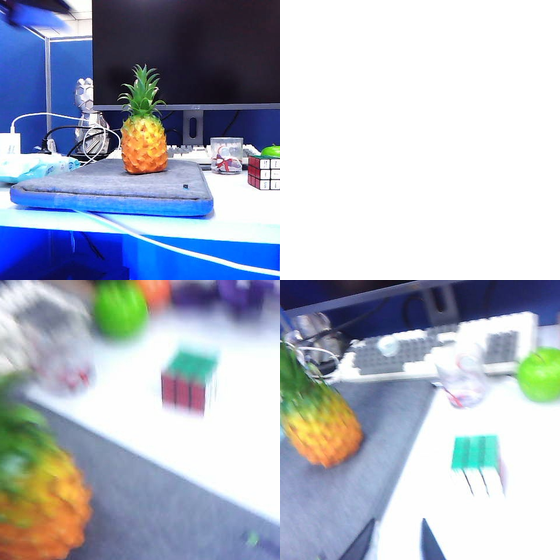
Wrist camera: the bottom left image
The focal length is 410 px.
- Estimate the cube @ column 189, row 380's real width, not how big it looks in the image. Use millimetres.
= 52
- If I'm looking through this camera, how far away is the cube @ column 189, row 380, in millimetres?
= 471
